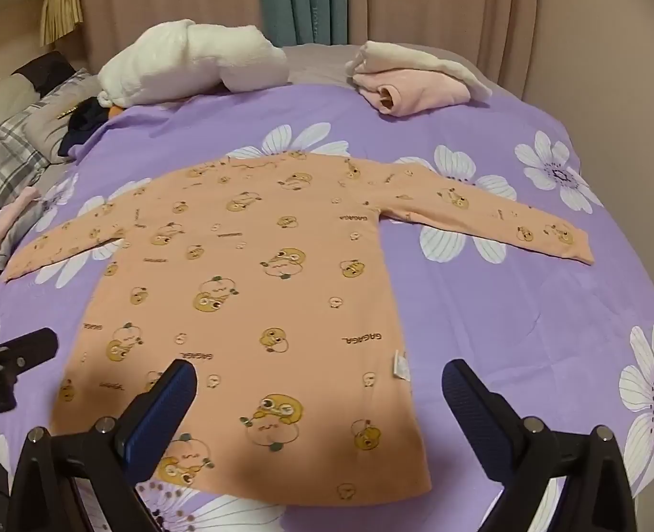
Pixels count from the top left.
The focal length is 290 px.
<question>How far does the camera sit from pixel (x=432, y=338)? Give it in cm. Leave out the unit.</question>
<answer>24.8</answer>
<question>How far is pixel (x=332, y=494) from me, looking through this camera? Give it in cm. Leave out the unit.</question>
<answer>16.1</answer>
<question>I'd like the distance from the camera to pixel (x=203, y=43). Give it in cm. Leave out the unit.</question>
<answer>42.5</answer>
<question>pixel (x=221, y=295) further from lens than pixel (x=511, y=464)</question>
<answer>yes</answer>
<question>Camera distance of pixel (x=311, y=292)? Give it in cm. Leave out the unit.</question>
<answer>28.3</answer>
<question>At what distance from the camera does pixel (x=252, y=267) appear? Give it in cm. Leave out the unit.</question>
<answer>30.5</answer>
